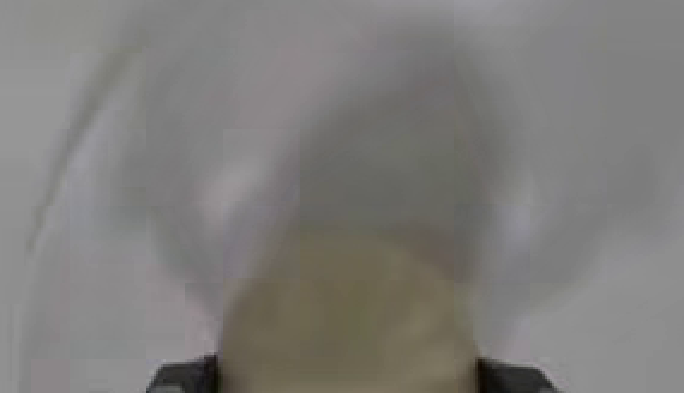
Say how far the spot at <13, 1> is from the spot at <66, 221>. Give it in m. No need to be exact.
0.08 meters

How far is the spot at <534, 255> from where the picture was taken in m? No need to be exact.
0.26 meters

What's the depth to the spot at <651, 37> in m? No need to be exact.
0.26 meters

How far is the spot at <670, 329> away from the spot at <680, 221> in m? No need to be exact.
0.04 meters

Depth reading at the spot at <66, 221> in m? No need to be exact.
0.24 meters

How far back from the lens is the spot at <13, 1> in m? No need to be exact.
0.25 meters

